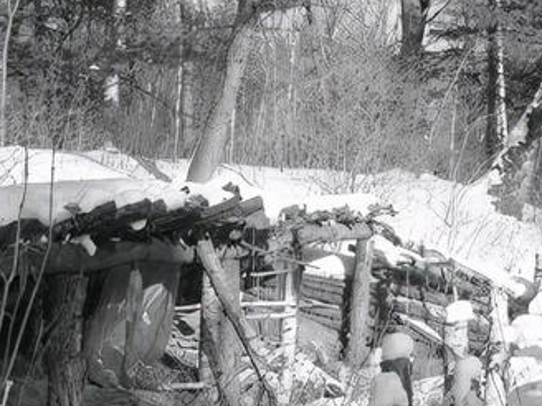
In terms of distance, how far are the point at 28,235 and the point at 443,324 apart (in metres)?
6.80

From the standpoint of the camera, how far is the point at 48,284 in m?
6.78

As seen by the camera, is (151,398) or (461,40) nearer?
(151,398)

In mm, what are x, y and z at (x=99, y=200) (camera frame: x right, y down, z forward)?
(-1043, -14, 5725)

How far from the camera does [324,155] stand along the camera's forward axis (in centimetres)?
1788

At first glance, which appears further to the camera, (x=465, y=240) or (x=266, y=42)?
(x=266, y=42)

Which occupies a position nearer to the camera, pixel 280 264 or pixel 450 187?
pixel 280 264

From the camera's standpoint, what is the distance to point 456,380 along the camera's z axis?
4.93 meters

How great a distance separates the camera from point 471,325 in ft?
38.2

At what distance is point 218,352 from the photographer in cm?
863

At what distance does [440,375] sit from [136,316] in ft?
14.6

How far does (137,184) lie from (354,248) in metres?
6.09

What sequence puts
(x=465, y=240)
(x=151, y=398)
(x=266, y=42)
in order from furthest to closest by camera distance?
(x=266, y=42), (x=465, y=240), (x=151, y=398)

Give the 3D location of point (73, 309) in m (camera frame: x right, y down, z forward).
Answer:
(-1.37, 0.74, 6.48)

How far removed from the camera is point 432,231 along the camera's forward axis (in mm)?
16015

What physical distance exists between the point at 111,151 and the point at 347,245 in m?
7.88

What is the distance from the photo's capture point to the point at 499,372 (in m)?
9.63

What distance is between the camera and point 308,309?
12.4m

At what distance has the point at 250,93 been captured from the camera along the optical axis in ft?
77.2

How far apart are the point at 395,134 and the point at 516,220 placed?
9.19ft

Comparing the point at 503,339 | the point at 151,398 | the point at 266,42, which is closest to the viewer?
the point at 151,398

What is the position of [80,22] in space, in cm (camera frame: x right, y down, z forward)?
(-485, -459, 2402)

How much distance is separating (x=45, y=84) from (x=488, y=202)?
412 inches
